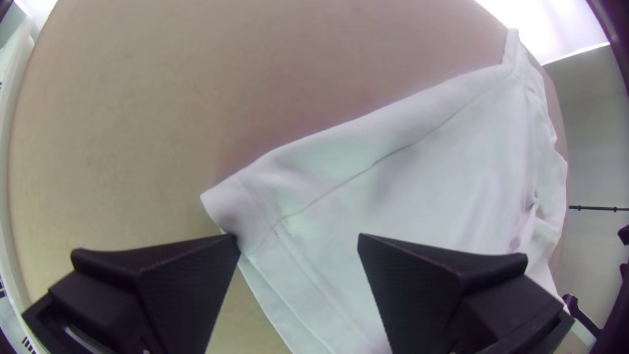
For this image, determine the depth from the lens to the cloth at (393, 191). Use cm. Around 13.7 centimetres.
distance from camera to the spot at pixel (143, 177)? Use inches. About 4.2 inches.
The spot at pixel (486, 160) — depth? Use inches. Roughly 6.3 inches.
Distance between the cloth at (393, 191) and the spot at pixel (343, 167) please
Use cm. The distance is about 4.0 centimetres.
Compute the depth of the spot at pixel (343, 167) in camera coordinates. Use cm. I'd estimate 12.4 centimetres.
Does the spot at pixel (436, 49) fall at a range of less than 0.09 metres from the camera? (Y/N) N
